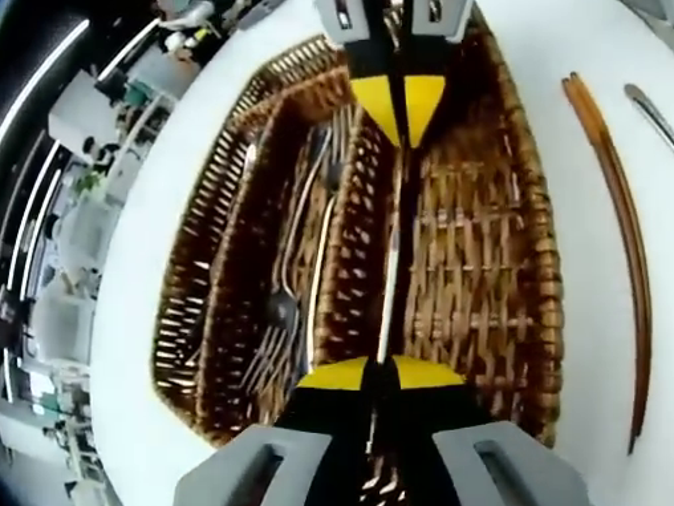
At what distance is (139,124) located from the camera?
2.004 meters

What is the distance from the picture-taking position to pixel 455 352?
0.376ft

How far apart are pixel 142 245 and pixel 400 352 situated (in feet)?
1.540

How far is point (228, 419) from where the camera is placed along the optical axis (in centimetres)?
14.8

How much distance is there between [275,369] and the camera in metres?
0.161

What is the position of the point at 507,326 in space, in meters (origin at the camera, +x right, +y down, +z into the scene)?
(0.075, 0.034, 0.106)

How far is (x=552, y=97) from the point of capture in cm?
12.5

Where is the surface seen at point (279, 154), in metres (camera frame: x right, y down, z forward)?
(-0.045, -0.074, 0.201)

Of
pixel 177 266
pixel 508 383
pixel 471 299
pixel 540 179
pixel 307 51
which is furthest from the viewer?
pixel 307 51

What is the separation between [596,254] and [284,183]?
206 mm

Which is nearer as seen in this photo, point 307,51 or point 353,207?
point 353,207

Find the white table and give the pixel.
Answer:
(551, 19)

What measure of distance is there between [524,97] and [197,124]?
0.558 meters

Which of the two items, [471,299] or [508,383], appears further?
[471,299]

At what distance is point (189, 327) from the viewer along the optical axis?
8.16 inches

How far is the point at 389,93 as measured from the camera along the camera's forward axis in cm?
12.5

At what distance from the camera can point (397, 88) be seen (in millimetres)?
129
